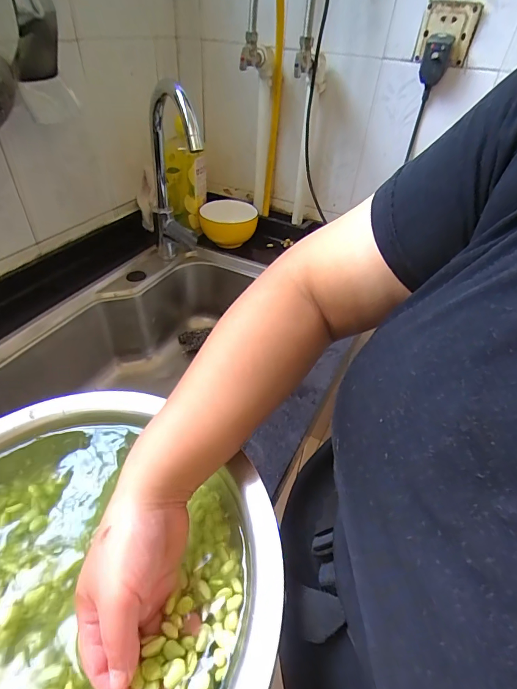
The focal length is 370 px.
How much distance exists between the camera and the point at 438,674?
136mm

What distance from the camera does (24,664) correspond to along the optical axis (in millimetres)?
247

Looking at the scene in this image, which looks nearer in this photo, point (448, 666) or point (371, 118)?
point (448, 666)

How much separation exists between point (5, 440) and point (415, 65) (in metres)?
0.84

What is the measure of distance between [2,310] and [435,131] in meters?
0.89

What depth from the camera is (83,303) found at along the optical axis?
0.70 meters

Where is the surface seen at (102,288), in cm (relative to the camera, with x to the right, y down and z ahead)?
(-30.9, -11.1, 74.2)

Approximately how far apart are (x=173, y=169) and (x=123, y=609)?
0.81 m

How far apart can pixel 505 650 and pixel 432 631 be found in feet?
0.08

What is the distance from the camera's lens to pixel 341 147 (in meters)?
0.78

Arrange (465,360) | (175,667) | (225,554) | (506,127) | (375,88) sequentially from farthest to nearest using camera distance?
(375,88) > (225,554) > (175,667) > (506,127) > (465,360)

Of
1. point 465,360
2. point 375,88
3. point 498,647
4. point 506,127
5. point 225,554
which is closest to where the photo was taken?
point 498,647

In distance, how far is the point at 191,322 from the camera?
910 mm

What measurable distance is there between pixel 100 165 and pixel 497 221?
0.85 meters

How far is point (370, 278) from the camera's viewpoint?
0.27 metres

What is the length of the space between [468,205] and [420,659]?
8.52 inches

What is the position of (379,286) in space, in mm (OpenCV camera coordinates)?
(86, -41, 266)

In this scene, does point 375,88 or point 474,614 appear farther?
point 375,88

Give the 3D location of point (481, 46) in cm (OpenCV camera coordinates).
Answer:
(36.9, -49.3, 61.8)

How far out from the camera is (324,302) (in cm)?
30.1

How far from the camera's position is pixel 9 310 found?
0.72 m

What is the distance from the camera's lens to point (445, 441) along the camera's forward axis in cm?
16.4

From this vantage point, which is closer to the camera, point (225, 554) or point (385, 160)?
point (225, 554)
